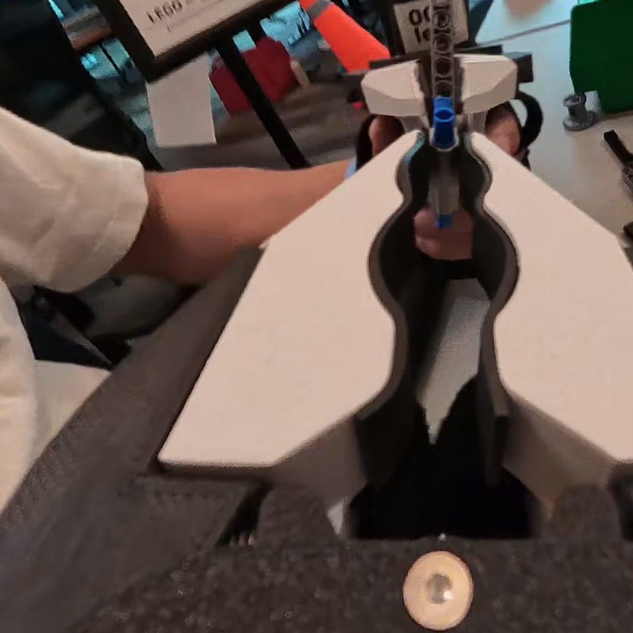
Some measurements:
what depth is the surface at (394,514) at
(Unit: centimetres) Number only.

28.3

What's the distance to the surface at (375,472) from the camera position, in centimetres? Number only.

8.1

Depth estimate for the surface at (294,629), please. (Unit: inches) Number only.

2.2

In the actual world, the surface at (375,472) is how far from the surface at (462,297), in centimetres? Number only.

29.5

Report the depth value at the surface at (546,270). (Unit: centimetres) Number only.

8.5

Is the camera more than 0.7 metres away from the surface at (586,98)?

No.

